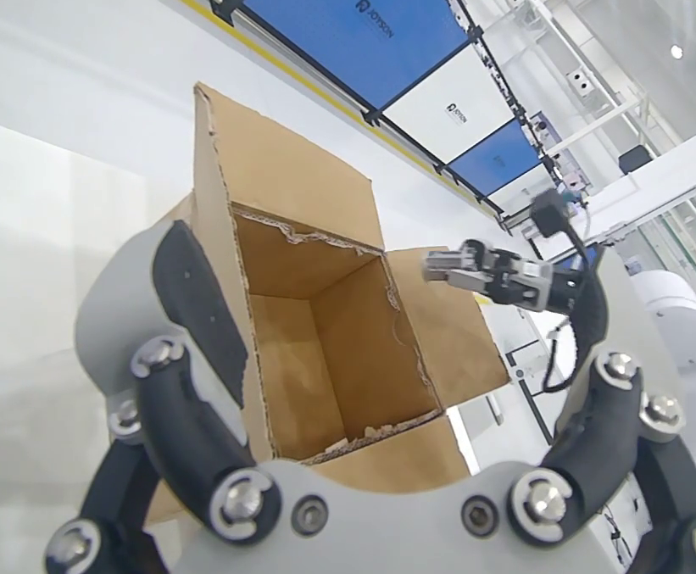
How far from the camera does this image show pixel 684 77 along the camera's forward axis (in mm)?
4687

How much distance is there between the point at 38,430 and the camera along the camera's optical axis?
0.349 metres

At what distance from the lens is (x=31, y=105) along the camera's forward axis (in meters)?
1.122

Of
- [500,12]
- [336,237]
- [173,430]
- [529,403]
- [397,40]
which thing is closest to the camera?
[173,430]

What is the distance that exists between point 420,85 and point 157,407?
11.089ft

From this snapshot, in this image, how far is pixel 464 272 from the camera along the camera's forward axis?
47.1 cm

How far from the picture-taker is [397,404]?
535mm

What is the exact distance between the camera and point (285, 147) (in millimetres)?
464

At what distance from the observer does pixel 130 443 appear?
0.296ft

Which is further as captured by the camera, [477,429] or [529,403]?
[529,403]

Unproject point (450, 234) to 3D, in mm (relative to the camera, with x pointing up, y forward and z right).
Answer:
(473, 3590, 933)

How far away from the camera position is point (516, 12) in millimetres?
5392

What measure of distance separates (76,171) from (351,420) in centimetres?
45.7

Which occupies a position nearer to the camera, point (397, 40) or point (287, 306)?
point (287, 306)

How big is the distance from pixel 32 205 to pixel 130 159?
40.39 inches

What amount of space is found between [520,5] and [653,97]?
2403 millimetres

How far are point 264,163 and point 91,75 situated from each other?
130.1 cm

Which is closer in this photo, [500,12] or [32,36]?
[32,36]

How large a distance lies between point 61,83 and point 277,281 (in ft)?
3.933

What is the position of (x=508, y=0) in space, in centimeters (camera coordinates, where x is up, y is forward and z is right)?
(434.2, 535.2, 240.0)

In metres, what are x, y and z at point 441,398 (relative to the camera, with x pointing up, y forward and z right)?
(-0.136, 0.508, 0.115)

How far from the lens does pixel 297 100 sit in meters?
2.429

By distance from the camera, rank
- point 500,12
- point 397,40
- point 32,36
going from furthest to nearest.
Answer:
1. point 500,12
2. point 397,40
3. point 32,36
